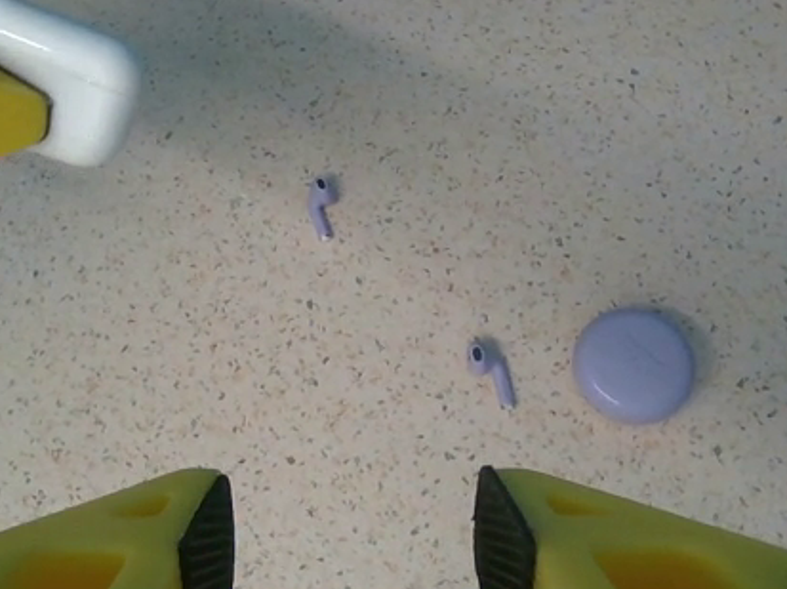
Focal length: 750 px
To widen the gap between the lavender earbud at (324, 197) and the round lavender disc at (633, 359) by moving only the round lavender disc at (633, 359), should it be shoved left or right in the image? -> right
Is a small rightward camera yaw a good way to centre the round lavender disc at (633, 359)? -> yes
